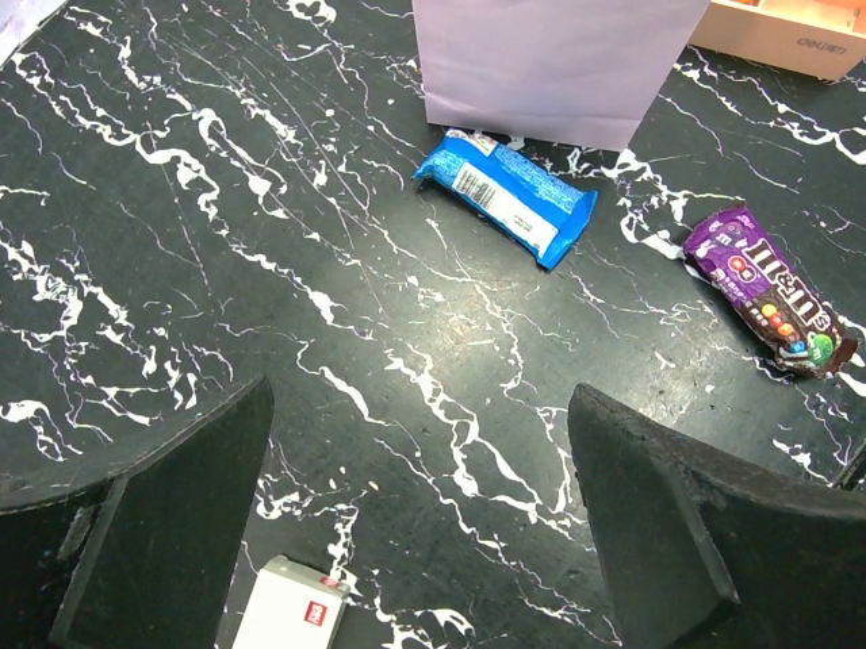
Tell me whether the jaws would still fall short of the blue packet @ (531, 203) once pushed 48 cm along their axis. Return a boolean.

false

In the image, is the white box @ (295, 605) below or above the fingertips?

below

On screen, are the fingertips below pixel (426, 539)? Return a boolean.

false

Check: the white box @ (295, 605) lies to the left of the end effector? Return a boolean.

true

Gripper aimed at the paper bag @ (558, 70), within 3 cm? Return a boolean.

false

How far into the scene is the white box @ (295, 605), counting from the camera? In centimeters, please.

32.2

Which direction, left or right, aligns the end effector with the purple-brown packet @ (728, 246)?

right

